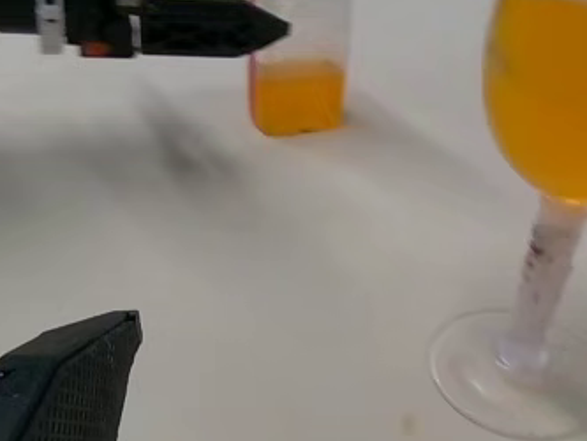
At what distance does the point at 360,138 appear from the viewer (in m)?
0.45

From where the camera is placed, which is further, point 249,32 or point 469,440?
point 249,32

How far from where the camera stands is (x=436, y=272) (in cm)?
33.0

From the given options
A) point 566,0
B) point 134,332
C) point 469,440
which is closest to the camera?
point 134,332

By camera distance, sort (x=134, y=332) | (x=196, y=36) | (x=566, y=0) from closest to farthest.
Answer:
(x=134, y=332) → (x=566, y=0) → (x=196, y=36)

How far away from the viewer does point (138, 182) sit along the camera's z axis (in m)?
0.39

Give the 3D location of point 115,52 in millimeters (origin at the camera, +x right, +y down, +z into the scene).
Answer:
(-91, -85, 362)

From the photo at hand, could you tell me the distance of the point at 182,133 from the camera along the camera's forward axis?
448mm

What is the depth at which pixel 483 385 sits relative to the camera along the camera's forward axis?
27.0cm

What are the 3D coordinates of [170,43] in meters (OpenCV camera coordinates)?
(-0.063, -0.090, 0.364)

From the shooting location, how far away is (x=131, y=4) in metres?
0.34

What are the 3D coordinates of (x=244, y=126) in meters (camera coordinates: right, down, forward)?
(-0.032, -0.060, 0.457)

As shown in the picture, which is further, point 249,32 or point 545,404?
point 249,32

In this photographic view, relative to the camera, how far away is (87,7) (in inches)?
13.72

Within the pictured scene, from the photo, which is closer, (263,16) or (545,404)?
(545,404)

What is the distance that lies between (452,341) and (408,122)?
8.33 inches

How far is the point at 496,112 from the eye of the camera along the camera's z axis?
0.20 m

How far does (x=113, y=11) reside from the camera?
0.35 meters

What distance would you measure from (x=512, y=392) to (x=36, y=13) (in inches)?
11.18

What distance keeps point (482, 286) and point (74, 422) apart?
0.883 feet

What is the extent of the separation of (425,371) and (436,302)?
44 mm

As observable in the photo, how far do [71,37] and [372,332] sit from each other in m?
0.21

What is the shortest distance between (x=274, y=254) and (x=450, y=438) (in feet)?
0.42
